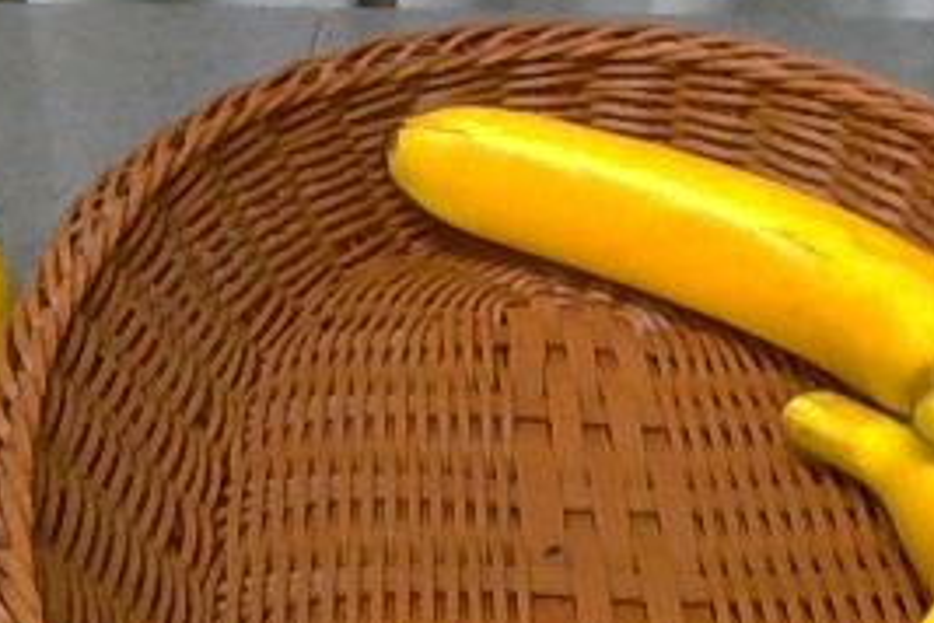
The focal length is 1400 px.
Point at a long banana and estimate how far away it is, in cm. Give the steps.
Position in the image: (771, 260)
Edges: (685, 304), (745, 174)
Span in the image = sqrt((745 - 685)^2 + (304 - 174)^2) = 143 px
Real span ≈ 3.8 cm
Depth = focal length * real span / span in the image = 1400 * 3.8 / 143 = 37.2 cm
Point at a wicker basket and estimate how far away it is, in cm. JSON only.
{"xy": [390, 551], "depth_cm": 31.8}
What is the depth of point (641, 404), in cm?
36.2
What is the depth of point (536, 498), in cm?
33.3
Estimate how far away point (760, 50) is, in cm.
41.4
